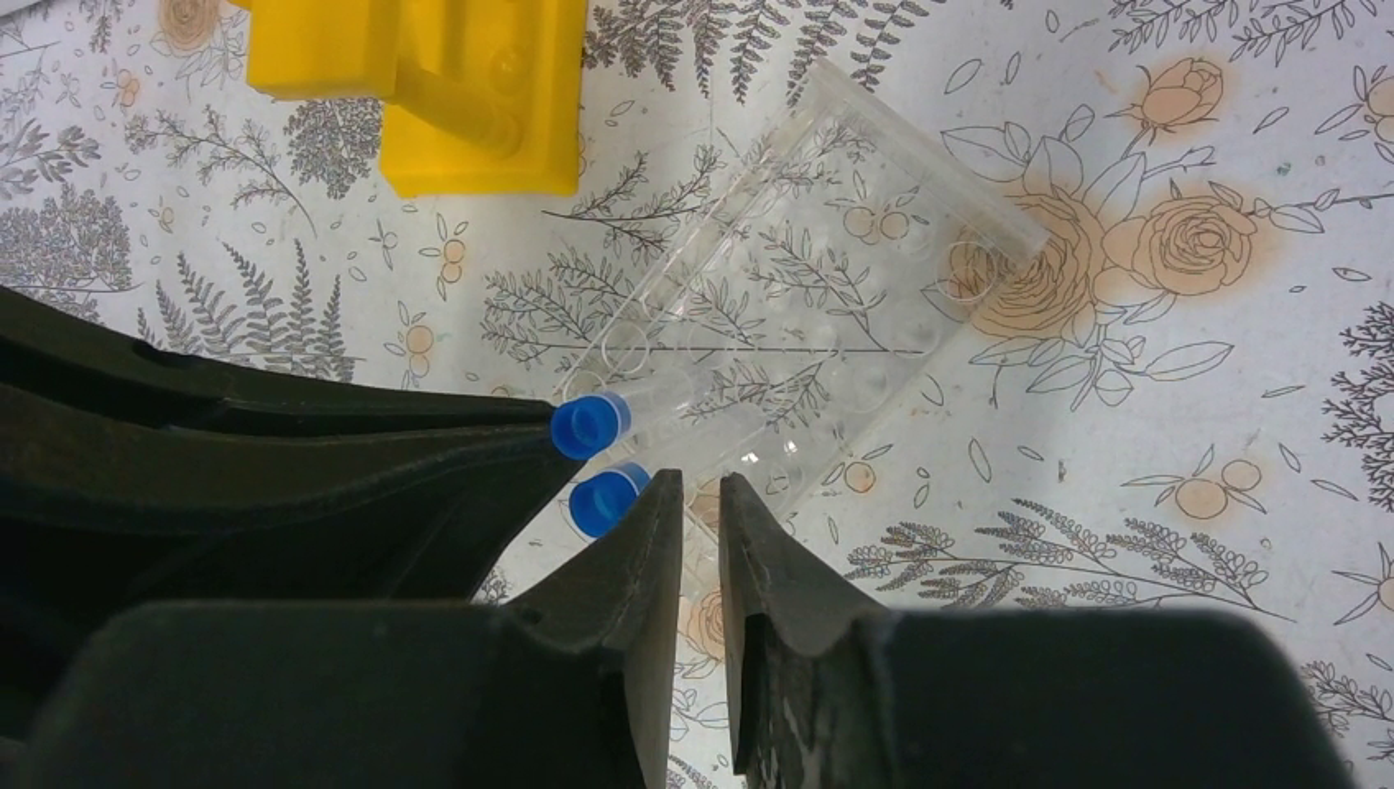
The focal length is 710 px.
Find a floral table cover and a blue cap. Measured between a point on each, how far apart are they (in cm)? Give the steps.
Floral table cover: at (1130, 452), depth ≈ 19.2 cm
Blue cap: at (587, 419), depth ≈ 15.5 cm
Gap in the image plane ≈ 14.1 cm
Depth gap = 19.2 - 15.5 = 3.7 cm
Straight-line distance = √(gap in the image plane² + depth gap²) = √(14.1² + 3.7²) = 14.6 cm
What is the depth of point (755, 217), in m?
0.226
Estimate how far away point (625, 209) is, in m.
0.242
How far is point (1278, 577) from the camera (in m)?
0.181
